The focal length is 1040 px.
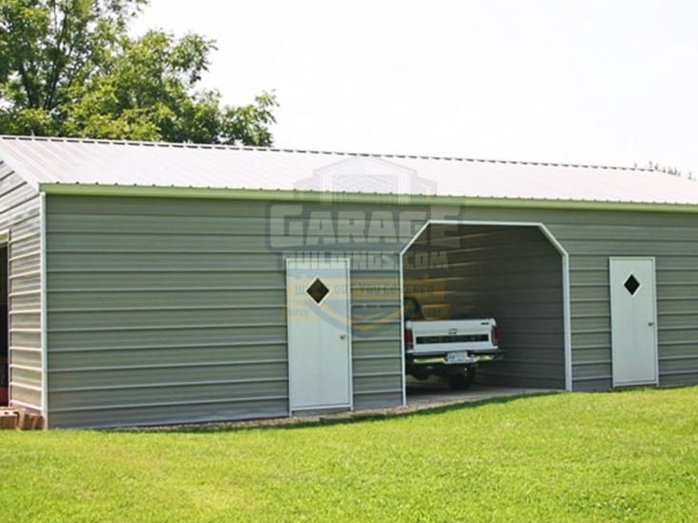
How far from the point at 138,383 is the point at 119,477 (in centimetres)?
402

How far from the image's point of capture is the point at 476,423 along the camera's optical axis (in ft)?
37.7

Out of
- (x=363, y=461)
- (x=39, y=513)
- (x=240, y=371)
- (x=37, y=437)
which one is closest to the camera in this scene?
(x=39, y=513)

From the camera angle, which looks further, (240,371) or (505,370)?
(505,370)

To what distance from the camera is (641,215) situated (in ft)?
51.8

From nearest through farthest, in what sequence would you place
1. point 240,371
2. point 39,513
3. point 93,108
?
1. point 39,513
2. point 240,371
3. point 93,108

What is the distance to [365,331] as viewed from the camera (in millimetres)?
13583

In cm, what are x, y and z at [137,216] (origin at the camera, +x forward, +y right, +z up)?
(1219, -248, 53)

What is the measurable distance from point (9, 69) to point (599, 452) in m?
21.9

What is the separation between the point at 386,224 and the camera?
543 inches

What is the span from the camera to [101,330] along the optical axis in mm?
11935

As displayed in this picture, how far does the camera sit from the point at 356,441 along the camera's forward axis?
10.4 m

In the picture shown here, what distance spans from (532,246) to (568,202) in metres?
1.15

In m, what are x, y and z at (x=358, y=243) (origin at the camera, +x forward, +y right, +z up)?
(13.58, 0.12, 0.23)

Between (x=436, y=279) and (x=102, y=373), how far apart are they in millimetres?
8514

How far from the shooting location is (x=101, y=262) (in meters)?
12.0

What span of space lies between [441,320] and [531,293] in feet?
4.76

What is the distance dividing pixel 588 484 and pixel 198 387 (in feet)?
19.4

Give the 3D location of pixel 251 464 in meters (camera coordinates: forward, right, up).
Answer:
(8.92, -0.83, -1.75)

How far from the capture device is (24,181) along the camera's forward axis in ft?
41.6

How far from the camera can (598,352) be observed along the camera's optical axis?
605 inches

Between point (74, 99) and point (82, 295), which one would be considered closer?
point (82, 295)

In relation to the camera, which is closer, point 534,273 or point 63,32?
point 534,273
